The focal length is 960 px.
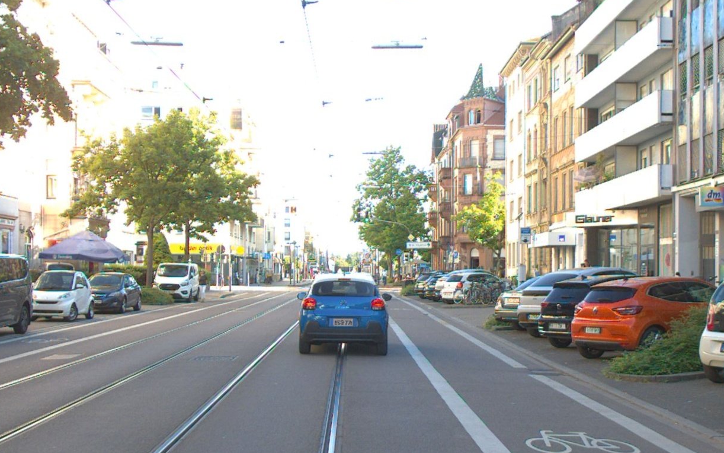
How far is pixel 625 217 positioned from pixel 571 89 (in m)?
12.8

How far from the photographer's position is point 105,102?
58986 mm

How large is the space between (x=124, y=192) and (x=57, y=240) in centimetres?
1177

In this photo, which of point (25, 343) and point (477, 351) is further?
point (25, 343)

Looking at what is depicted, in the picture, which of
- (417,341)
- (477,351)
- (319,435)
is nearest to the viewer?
(319,435)

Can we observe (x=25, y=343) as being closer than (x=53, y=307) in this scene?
Yes

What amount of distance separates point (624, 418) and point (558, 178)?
160 feet

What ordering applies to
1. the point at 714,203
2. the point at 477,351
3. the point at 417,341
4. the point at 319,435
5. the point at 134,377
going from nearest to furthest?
the point at 319,435 < the point at 134,377 < the point at 477,351 < the point at 417,341 < the point at 714,203

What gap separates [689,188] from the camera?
3544 cm

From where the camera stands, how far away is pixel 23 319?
24892 mm

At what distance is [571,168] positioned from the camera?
54.9 m

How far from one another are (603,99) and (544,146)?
1415cm

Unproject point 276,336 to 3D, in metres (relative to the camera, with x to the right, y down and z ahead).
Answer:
(-2.04, 2.50, 22.80)

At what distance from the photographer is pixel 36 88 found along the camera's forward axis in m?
18.1

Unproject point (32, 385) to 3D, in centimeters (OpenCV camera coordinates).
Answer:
(-447, 206, 1299)

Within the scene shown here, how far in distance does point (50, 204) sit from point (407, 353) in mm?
40102

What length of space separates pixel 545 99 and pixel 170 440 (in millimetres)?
55976

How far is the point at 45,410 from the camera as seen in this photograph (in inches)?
422

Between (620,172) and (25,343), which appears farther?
(620,172)

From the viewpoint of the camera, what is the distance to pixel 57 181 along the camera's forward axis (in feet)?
177

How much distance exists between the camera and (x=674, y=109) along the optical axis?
37.3 metres

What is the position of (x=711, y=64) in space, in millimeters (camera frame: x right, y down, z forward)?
(12310, -5422, 33663)

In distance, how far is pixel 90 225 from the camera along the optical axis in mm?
56396
